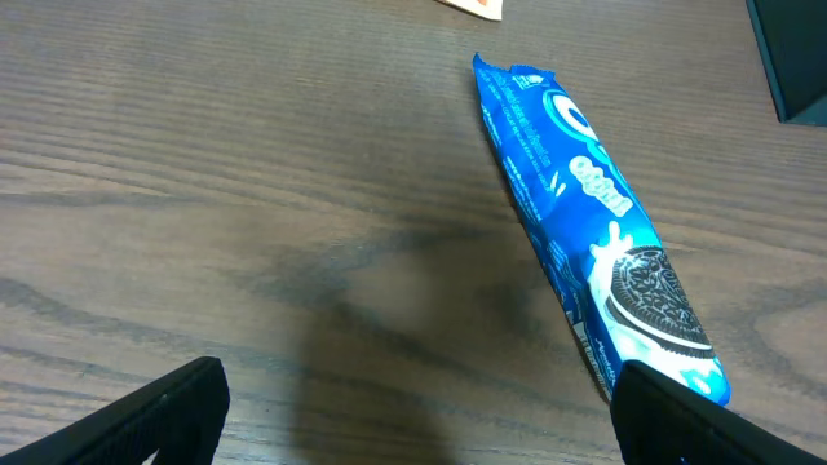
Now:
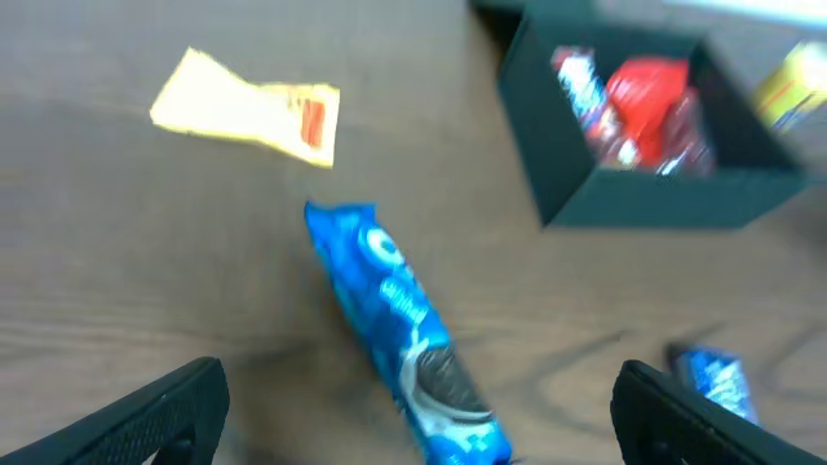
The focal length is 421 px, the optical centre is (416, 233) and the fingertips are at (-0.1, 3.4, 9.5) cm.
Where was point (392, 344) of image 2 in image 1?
[582, 238]
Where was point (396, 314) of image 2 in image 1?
[589, 199]
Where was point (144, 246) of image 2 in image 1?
[279, 98]
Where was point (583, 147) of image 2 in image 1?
out of view
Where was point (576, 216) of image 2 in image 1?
out of view
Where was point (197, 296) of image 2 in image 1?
[340, 160]
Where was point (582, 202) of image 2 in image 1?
out of view
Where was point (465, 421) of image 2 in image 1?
[679, 351]
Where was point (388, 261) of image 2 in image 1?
[580, 133]
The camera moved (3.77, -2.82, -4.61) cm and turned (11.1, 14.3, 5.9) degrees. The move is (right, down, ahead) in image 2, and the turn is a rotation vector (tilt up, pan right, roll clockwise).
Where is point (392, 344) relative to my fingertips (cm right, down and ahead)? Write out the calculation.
Match in image 1: (582, 238)
Lens distortion: small
Corrected for the turn = (582, 238) rotated by (-11.1, -14.3, -5.9) degrees = (475, 307)
Parallax in x = 475 - 392 = 83 px
Pixels from centre = 475 - 416 = 59 px
Depth = (focal length × move right - pixels from centre × move ahead) / parallax = (421 × 3.77 - 59 × (-4.61)) / 83 = (1587.17 - (-271.99)) / 83 = 1859.16 / 83 = 22.4 cm
Right of the camera = (x - centre x) × depth / focal length = (392 - 416) × 22.4 / 421 = -1.3 cm
Down from the camera = (y - centre y) × depth / focal length = (344 - 233) × 22.4 / 421 = 5.9 cm
From the fingertips = (right, down, depth) - fingertips = (-1.3, 5.9, 22.4) - (-0.1, 3.4, 9.5) = (-1.2, 2.5, 12.9) cm
Between the fingers? no
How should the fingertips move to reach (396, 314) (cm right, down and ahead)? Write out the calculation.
Match in image 1: (589, 199)
Lens distortion: small
Corrected for the turn = (589, 199) rotated by (-11.1, -14.3, -5.9) degrees = (475, 269)
Parallax in x = 475 - 396 = 79 px
Pixels from centre = 475 - 416 = 59 px
Depth = (focal length × move right - pixels from centre × move ahead) / parallax = (421 × 3.77 - 59 × (-4.61)) / 79 = (1587.17 - (-271.99)) / 79 = 1859.16 / 79 = 23.5 cm
Right of the camera = (x - centre x) × depth / focal length = (396 - 416) × 23.5 / 421 = -1.1 cm
Down from the camera = (y - centre y) × depth / focal length = (314 - 233) × 23.5 / 421 = 4.5 cm
From the fingertips = (right, down, depth) - fingertips = (-1.1, 4.5, 23.5) - (-0.1, 3.4, 9.5) = (-1.0, 1.1, 14.0) cm
Between the fingers? no
